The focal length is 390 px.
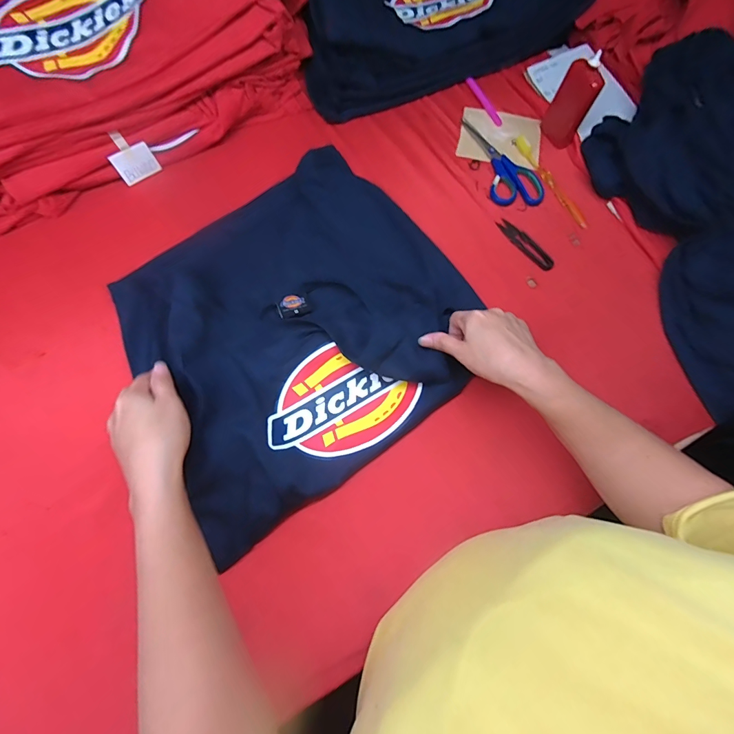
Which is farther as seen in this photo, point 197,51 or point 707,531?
point 197,51

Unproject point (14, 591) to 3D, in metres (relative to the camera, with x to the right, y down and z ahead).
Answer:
(-0.363, 0.231, 0.398)

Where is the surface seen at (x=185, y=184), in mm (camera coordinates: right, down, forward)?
(-270, -271, 576)

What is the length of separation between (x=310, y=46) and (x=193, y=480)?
0.61m

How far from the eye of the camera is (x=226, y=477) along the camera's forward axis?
38.2cm

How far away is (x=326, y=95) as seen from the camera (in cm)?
58.2

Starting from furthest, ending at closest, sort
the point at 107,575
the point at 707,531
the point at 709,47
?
the point at 709,47
the point at 107,575
the point at 707,531

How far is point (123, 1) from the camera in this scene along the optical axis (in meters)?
0.50

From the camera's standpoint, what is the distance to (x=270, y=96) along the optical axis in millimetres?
587

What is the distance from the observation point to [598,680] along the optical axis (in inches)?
7.23

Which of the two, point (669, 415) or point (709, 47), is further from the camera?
point (709, 47)

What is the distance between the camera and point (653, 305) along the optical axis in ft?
1.68

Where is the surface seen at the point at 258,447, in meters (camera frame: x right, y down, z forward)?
(-0.110, 0.082, 0.391)

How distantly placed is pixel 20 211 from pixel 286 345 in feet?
1.34

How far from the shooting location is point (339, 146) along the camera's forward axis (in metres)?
0.59

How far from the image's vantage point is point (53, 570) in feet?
1.37

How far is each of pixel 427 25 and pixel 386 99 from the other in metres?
0.14

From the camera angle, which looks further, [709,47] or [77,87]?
[709,47]

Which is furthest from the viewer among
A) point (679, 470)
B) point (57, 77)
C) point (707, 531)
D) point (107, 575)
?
point (57, 77)

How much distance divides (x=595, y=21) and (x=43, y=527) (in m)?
1.05

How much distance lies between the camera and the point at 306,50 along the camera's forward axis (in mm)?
557

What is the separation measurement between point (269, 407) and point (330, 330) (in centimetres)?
11.6

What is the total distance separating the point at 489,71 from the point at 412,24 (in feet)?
0.49
